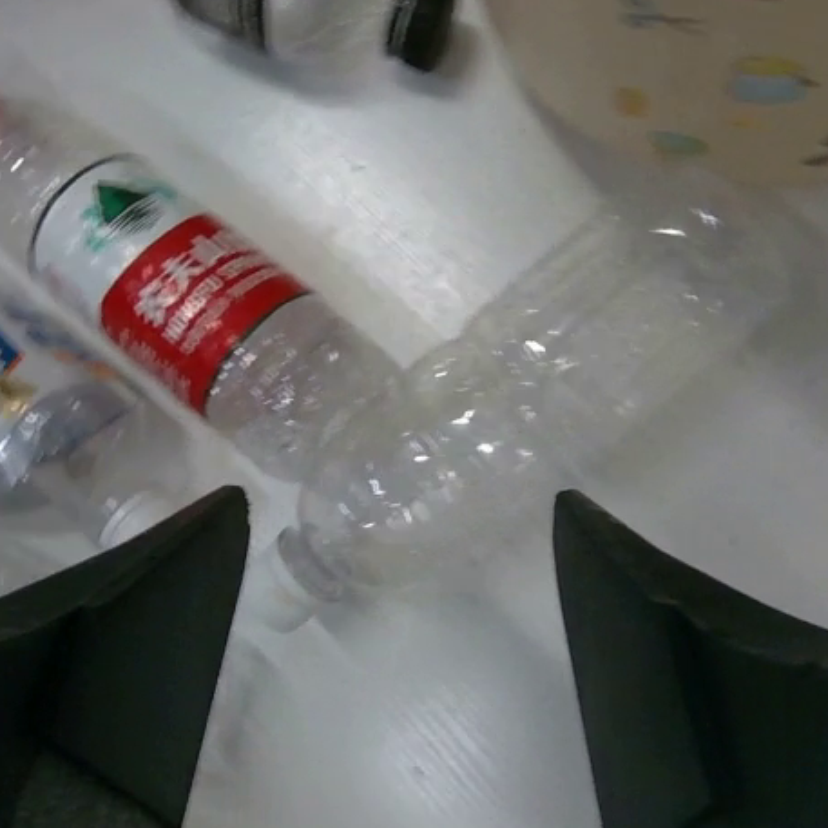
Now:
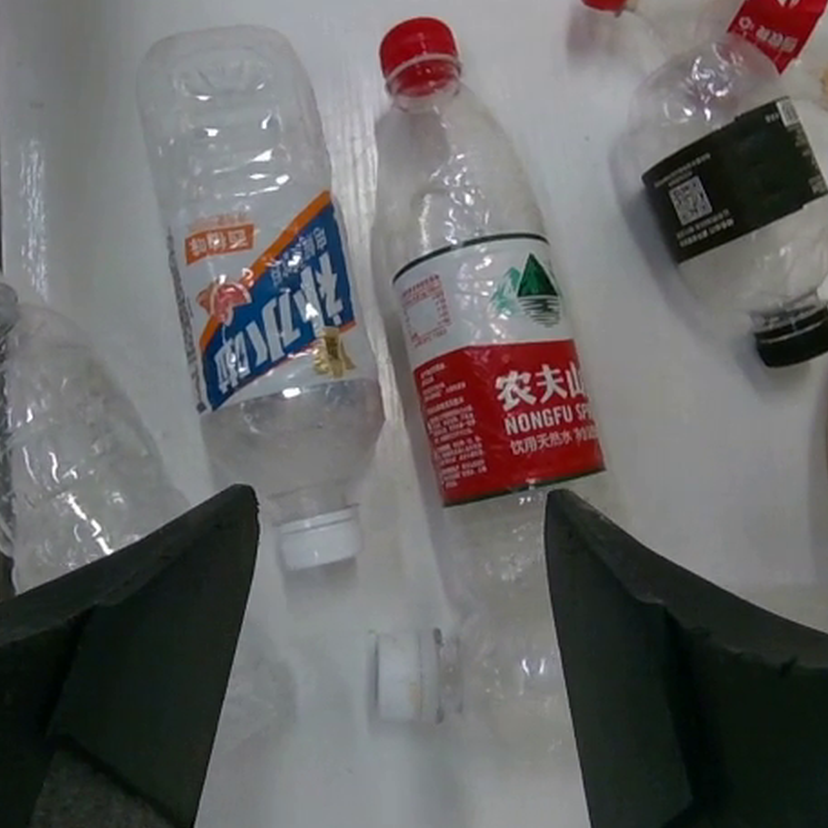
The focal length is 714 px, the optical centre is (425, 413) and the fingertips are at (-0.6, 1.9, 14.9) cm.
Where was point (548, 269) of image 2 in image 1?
[126, 177]
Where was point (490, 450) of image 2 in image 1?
[179, 364]
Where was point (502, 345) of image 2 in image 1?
[120, 277]
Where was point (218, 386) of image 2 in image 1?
out of view
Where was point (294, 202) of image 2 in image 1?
out of view
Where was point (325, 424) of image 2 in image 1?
[47, 451]
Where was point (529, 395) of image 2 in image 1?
[168, 297]
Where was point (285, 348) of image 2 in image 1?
out of view
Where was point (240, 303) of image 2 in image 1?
out of view
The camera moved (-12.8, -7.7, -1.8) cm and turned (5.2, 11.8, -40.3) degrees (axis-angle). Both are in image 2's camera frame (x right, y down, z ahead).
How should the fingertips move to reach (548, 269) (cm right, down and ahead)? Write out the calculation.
Match in image 1: (126, 177)
Lens distortion: small
Without the rotation = (126, 177) rotated by (-5.2, -11.8, 40.3) degrees = (187, 34)
Shift in x = 187 − 548 = -361 px
Pixels from centre = 187 − 425 = -238 px
Depth = (focal length × move right − pixels from centre × move ahead) / shift = (714 × (-12.8) − (-238) × (-1.8)) / (-361) = (-9139.2 − 428.4) / (-361) = -9567.6 / (-361) = 26.5 cm
Right of the camera = (x − centre x) × depth / focal length = (548 − 425) × 26.5 / 714 = 4.6 cm
Down from the camera = (y − centre y) × depth / focal length = (269 − 413) × 26.5 / 714 = -5.3 cm
Offset = (right, down, depth) − fingertips = (4.6, -5.3, 26.5) − (-0.6, 1.9, 14.9) = (5.2, -7.2, 11.6) cm
Is that point where the fingertips would close? no
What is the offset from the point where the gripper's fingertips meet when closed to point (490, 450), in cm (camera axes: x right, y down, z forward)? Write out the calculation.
Match in image 1: (179, 364)
Lens distortion: small
Without the rotation = (179, 364) rotated by (-5.2, -11.8, 40.3) degrees = (95, 212)
Shift in x = 95 − 490 = -395 px
Pixels from centre = 95 − 425 = -330 px
Depth = (focal length × move right − pixels from centre × move ahead) / shift = (714 × (-12.8) − (-330) × (-1.8)) / (-395) = (-9139.2 − 594) / (-395) = -9733.2 / (-395) = 24.6 cm
Right of the camera = (x − centre x) × depth / focal length = (490 − 425) × 24.6 / 714 = 2.2 cm
Down from the camera = (y − centre y) × depth / focal length = (450 − 413) × 24.6 / 714 = 1.3 cm
Offset = (right, down, depth) − fingertips = (2.2, 1.3, 24.6) − (-0.6, 1.9, 14.9) = (2.8, -0.6, 9.7) cm
Is that point where the fingertips would close? no
